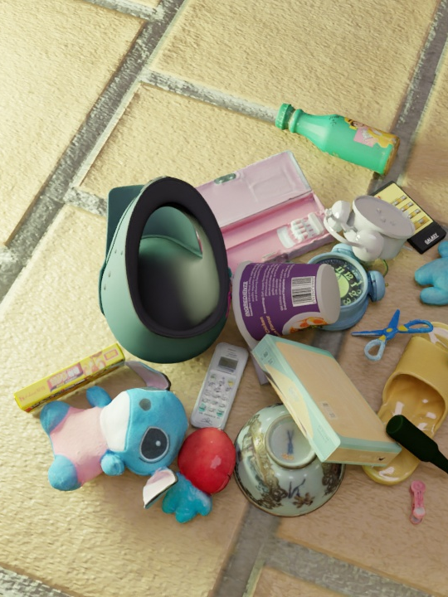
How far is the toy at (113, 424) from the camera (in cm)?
101.1
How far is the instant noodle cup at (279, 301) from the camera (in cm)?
106.8
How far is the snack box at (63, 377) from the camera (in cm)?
105.8
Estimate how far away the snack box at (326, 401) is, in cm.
101.3
